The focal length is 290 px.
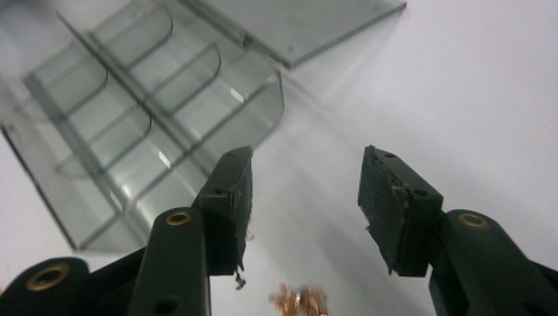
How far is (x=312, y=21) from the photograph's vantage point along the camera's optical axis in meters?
0.21

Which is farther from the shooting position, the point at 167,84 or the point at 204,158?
the point at 167,84

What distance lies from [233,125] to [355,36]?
0.361 feet

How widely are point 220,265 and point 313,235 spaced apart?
0.09m

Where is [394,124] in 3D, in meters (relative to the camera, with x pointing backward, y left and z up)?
(-0.176, -0.071, 0.020)

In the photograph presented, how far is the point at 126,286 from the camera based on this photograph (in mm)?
62

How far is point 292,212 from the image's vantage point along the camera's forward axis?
0.528 feet

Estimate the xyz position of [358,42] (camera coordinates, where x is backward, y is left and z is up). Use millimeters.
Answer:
(-203, -57, 82)

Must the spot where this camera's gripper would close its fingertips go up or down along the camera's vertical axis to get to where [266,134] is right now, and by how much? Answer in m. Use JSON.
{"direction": "up", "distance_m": 0.021}

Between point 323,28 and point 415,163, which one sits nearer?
point 415,163

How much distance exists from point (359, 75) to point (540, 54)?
0.382 ft

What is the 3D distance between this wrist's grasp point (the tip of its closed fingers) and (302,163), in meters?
0.06

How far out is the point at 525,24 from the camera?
0.20 meters

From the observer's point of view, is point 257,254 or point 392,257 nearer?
point 392,257

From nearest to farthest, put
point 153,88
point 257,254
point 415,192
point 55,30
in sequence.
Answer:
point 415,192 < point 257,254 < point 153,88 < point 55,30

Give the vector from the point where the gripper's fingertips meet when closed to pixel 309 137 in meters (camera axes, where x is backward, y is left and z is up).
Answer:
(-0.065, -0.011, 0.019)

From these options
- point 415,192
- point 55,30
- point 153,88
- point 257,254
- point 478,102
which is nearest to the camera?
point 415,192

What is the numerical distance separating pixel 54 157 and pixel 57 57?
0.09 meters

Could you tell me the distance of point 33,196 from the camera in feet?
0.60

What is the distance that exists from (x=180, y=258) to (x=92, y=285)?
1.9 cm

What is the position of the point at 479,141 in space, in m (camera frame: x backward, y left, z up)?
(-0.167, -0.118, 0.009)

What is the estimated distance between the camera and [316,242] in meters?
0.15

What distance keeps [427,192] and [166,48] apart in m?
0.21

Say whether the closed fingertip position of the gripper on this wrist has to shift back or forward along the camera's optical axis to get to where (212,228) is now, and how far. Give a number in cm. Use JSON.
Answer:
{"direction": "back", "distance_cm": 3.9}

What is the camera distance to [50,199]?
0.587ft

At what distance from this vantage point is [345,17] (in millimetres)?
213

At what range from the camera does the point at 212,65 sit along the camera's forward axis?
205 millimetres
